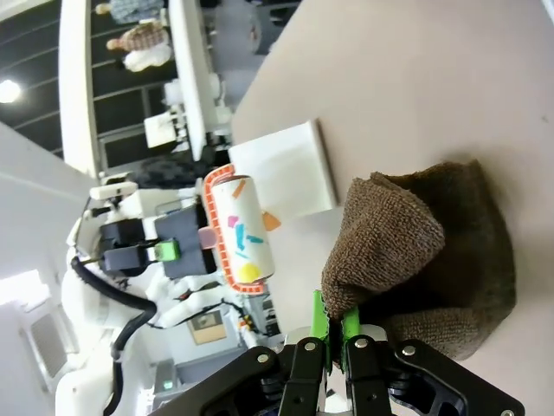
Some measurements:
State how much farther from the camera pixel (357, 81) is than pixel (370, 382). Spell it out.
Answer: eighteen centimetres
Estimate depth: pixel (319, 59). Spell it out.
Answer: thirty-one centimetres
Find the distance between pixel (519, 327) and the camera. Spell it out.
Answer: fifteen centimetres
